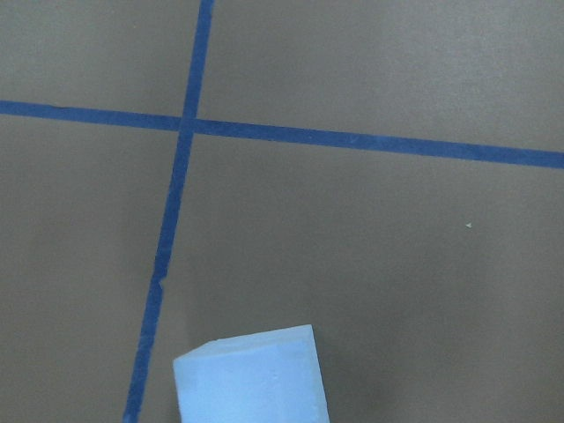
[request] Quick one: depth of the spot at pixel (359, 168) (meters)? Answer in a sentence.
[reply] From the lens, the spot at pixel (359, 168) is about 0.251 m away.
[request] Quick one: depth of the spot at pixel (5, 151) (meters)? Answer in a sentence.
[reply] From the lens, the spot at pixel (5, 151) is about 0.285 m away.
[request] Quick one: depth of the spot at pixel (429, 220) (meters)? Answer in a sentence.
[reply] From the lens, the spot at pixel (429, 220) is about 0.241 m away.
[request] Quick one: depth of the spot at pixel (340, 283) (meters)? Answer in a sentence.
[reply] From the lens, the spot at pixel (340, 283) is about 0.241 m away.
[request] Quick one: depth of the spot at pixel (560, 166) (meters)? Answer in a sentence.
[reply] From the lens, the spot at pixel (560, 166) is about 0.236 m away.
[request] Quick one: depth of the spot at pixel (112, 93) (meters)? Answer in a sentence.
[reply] From the lens, the spot at pixel (112, 93) is about 0.282 m away.
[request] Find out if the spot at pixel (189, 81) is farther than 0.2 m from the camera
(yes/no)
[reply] yes
